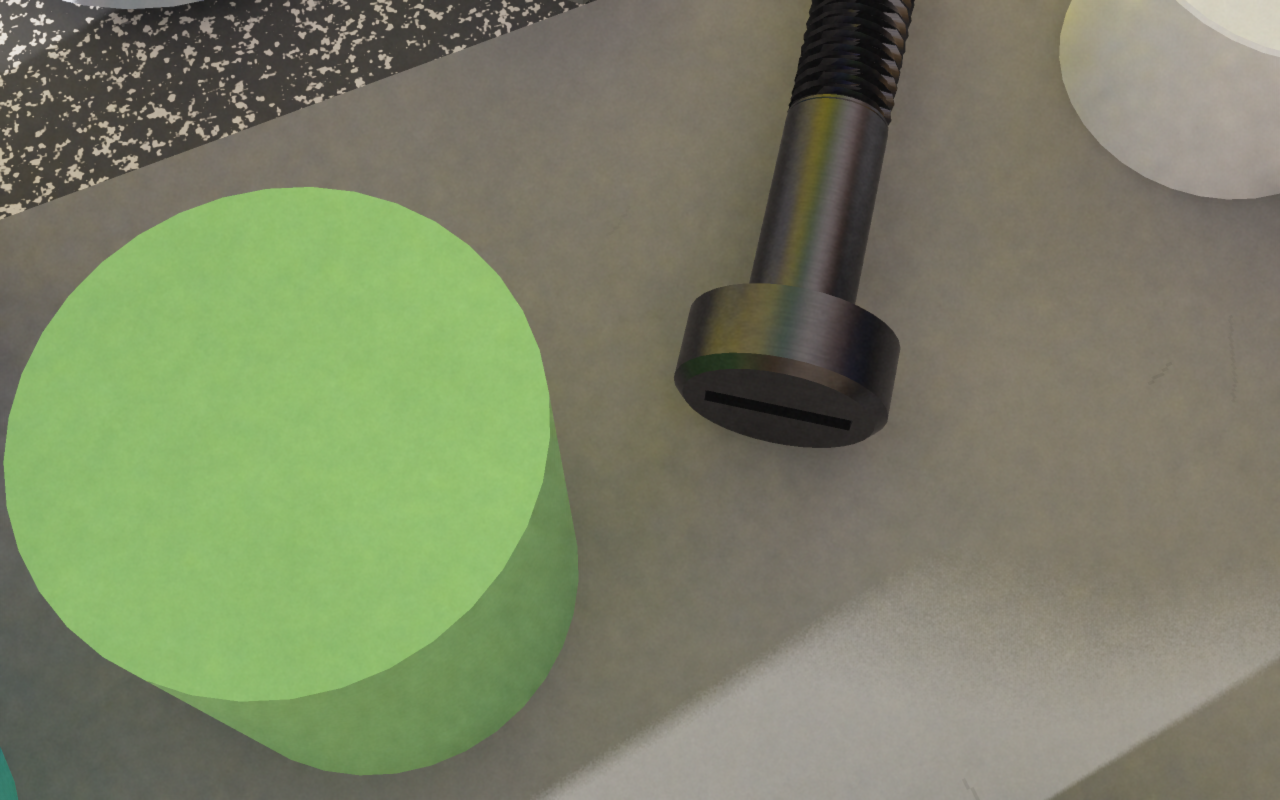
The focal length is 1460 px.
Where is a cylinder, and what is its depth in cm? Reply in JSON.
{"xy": [301, 478], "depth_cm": 15.2}
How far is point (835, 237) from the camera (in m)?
0.206
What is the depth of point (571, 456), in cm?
21.8
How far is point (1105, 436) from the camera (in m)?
0.219
